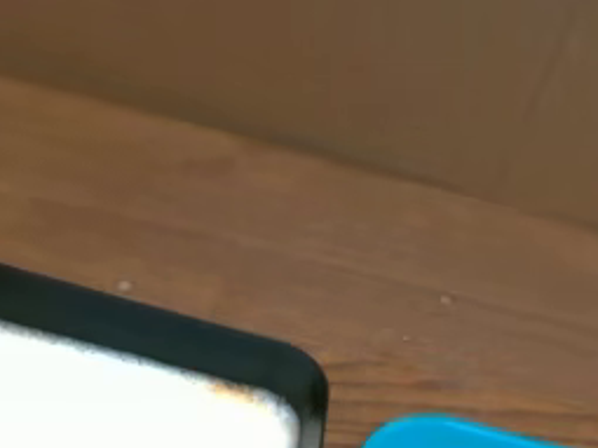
Query: Can you tell me which is farther away, pixel column 458, row 45 or pixel column 399, row 439?
Result: pixel column 458, row 45
Query: Pixel column 233, row 34 is how far from the camera in mm?
Result: 592 millimeters
Query: depth of pixel column 524, row 146
(in mm)
Result: 610 millimeters
Query: Estimate depth: pixel column 34, row 45. (in mm)
Result: 618 millimeters
Query: Please report the distance between the lens and pixel column 31, row 184. (in mm)
Result: 473 millimeters
Query: I'm wondering how far pixel column 399, row 439 is from pixel column 524, row 146. (in mm)
Result: 343 millimeters
